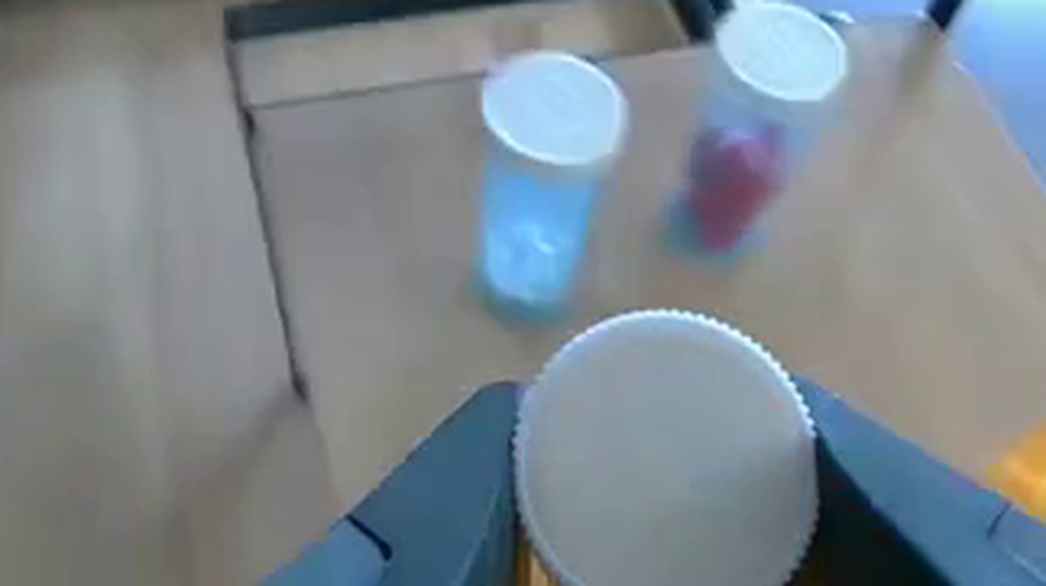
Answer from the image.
Working up from the photo's lower edge, would the white-capped yellow bottle seen at x=668, y=467 be met sooner than the pale blue bottle seen at x=542, y=199? Format: JSON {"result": "yes"}
If you rotated this photo by 180 degrees, would the white-capped yellow bottle seen at x=668, y=467 be the lower of the two, compared with the pale blue bottle seen at x=542, y=199? Format: JSON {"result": "no"}
If the camera's near clipping plane were pushed steadily outward, which of the pale blue bottle seen at x=542, y=199 or the white-capped yellow bottle seen at x=668, y=467 would get clipped first? Format: JSON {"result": "the white-capped yellow bottle"}
